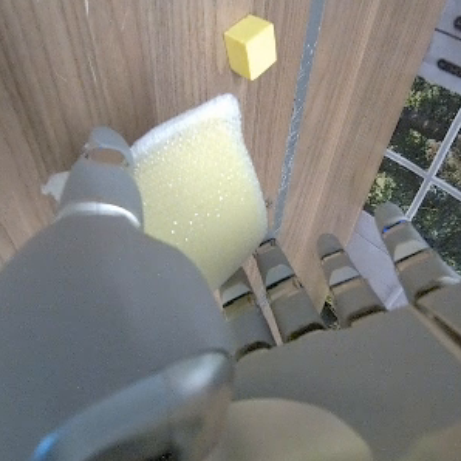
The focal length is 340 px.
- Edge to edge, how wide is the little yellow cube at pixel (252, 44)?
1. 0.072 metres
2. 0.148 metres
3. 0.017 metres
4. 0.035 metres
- 4
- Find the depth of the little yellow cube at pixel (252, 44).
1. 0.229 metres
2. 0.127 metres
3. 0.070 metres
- 1
